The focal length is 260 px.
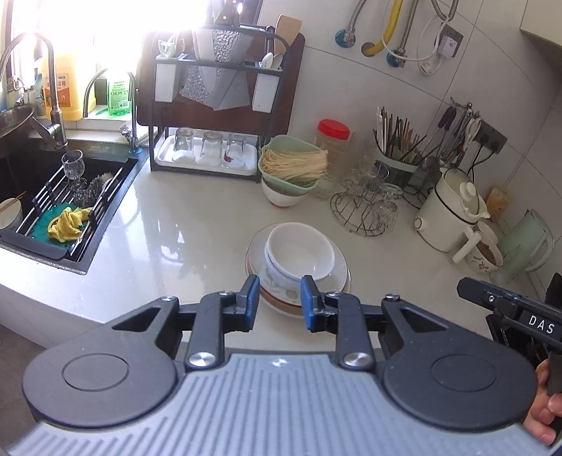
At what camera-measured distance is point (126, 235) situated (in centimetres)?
46.7

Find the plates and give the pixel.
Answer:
(337, 277)

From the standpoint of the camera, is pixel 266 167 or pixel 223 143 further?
pixel 223 143

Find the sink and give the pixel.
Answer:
(53,210)

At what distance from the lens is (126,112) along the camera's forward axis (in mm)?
725

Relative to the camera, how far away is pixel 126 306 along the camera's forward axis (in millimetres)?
368

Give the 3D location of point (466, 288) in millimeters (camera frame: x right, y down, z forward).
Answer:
(146, 53, 164)

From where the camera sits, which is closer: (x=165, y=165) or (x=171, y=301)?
(x=171, y=301)

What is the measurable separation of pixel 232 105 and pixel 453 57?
70.1 cm

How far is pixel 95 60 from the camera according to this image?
0.60 m

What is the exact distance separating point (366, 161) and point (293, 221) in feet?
0.83

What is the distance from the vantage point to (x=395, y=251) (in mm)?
638

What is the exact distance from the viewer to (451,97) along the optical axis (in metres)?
0.65

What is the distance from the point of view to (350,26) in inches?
20.65

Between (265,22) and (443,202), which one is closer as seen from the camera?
(265,22)

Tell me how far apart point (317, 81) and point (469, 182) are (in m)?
0.52

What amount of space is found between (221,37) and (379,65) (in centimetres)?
45.3

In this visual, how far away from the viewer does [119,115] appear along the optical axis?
0.71 m

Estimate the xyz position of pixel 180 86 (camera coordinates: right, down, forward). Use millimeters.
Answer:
(-224, -303, 506)

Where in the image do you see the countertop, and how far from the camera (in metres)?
[183,228], 0.521 metres
